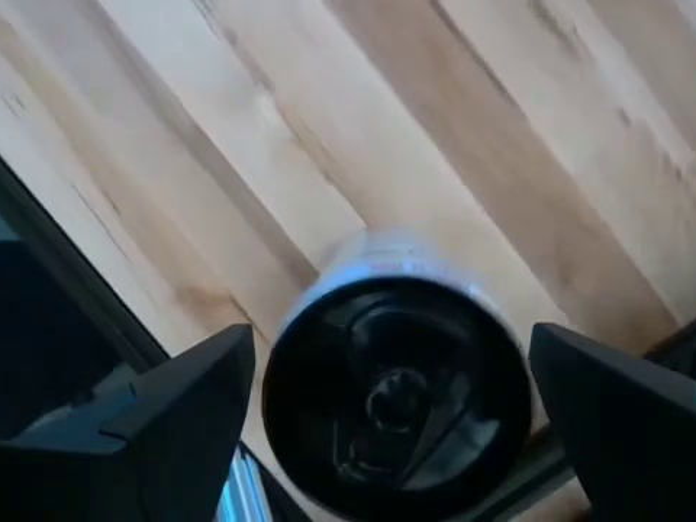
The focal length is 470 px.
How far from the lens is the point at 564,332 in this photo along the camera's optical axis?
0.099 metres

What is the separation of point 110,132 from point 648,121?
0.896 feet

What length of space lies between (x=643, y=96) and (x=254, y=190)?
19.9 cm

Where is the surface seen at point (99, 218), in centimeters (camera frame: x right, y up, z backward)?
(-13.4, 2.3, -25.5)

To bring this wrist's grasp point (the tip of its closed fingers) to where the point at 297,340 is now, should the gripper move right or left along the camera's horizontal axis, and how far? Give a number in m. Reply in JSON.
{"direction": "left", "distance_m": 0.023}

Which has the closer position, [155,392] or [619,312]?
[155,392]

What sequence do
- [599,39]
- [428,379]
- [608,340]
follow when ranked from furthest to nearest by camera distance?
[608,340]
[599,39]
[428,379]

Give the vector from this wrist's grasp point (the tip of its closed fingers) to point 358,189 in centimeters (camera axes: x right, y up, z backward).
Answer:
(-0.7, 5.6, -13.4)

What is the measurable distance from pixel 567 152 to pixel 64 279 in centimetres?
27.4

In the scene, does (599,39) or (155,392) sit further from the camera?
(599,39)

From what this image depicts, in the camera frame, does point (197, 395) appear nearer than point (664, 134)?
Yes

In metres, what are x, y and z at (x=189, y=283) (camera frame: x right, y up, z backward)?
(-0.086, -0.012, -0.257)

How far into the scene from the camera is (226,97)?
0.791ft

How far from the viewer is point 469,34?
0.229 meters

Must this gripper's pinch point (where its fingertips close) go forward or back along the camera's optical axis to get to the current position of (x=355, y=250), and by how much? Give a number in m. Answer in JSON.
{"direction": "forward", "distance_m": 0.135}

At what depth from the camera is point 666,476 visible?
66mm

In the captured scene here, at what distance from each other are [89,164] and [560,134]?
244 millimetres

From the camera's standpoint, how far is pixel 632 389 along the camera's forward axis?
7.3cm

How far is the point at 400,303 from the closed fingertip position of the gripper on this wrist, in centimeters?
1.2

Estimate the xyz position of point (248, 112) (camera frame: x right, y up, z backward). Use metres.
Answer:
(-0.051, 0.076, -0.241)

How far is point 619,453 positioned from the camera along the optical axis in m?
0.076

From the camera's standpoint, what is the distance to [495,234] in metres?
0.242

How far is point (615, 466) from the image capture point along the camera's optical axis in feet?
0.253

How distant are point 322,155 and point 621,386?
192 millimetres

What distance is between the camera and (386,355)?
0.101 m

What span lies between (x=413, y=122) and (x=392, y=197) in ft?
0.128

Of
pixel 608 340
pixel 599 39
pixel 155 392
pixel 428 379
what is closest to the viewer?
pixel 155 392
